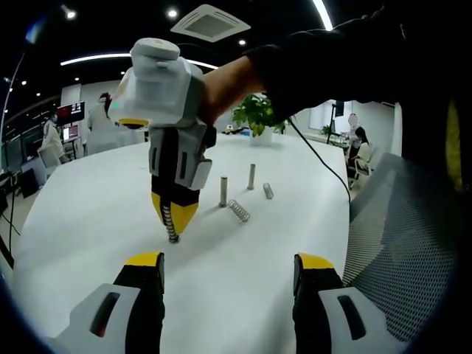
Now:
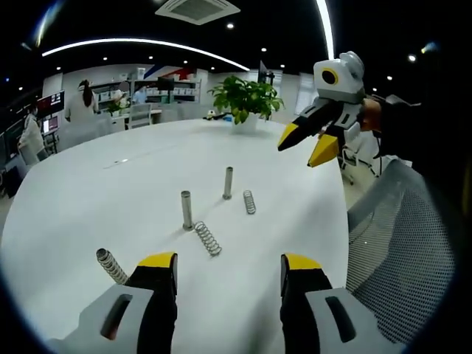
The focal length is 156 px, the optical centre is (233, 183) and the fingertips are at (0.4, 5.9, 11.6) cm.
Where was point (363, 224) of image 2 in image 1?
[361, 213]
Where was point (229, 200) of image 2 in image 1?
[252, 190]
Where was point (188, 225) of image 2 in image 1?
[223, 203]
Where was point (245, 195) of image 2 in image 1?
[265, 186]
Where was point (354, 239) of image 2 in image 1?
[354, 225]
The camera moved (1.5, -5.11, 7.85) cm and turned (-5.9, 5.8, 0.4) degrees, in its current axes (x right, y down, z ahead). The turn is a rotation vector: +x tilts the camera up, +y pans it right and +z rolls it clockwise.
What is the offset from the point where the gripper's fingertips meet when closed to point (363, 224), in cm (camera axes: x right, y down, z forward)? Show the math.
In image 1: (361, 213)
Lens distortion: too large to triangulate
Depth ≈ 20.8 cm
Right of the camera ≈ 24.6 cm
Down from the camera ≈ 7.7 cm
From the fingertips = (right, down, depth) - fingertips = (24.6, 7.7, 20.8) - (0.4, 5.9, 11.6) = (24.2, 1.8, 9.2) cm
Between the fingers? no
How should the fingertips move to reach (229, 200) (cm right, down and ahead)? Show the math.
In image 1: (252, 190)
Lens distortion: small
Corrected for the turn = (252, 190) rotated by (5.9, -5.8, -0.4) degrees = (236, 174)
Disparity in y = 174 - 200 = -26 px
Pixels from centre = 174 - 183 = -9 px
Depth = (focal length * move down - pixels from centre * move ahead) / disparity = (156 * (-5.11) - (-9) * 7.85) / (-26) = (-797.16 - (-70.65)) / (-26) = -726.51 / (-26) = 27.9 cm
Right of the camera = (x - centre x) * depth / focal length = (229 - 233) * 27.9 / 156 = -0.7 cm
Down from the camera = (y - centre y) * depth / focal length = (200 - 183) * 27.9 / 156 = 3.0 cm
From the fingertips = (right, down, depth) - fingertips = (-0.7, 3.0, 27.9) - (0.4, 5.9, 11.6) = (-1.1, -2.9, 16.3) cm
Between the fingers? no
